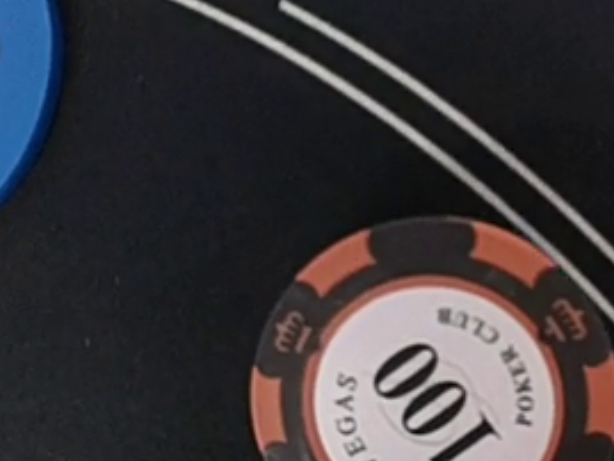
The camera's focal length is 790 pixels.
<question>How far apart are the surface at column 195, row 375 and the surface at column 564, row 167 in real space, point to point?</question>
<answer>about 5.6 centimetres</answer>
<question>Tell me the distance from the viewpoint to the surface at column 427, row 30.</question>
<answer>about 9.9 centimetres</answer>
<question>The surface at column 583, row 14 is how far from the camera?</question>
<answer>about 9.4 centimetres</answer>
<question>depth from camera for the surface at column 564, row 167</question>
<answer>about 9.4 centimetres</answer>
<question>Distance of the surface at column 195, row 375 from the lens?</question>
<answer>about 10.6 centimetres</answer>
<question>How far away from the viewer does the surface at column 469, row 55 sit?</question>
<answer>about 9.7 centimetres</answer>
<question>what is distance of the surface at column 55, row 320 to the camera</question>
<answer>about 11.1 centimetres</answer>
<question>What's the range from the camera to the surface at column 206, row 455?</question>
<answer>about 10.5 centimetres</answer>
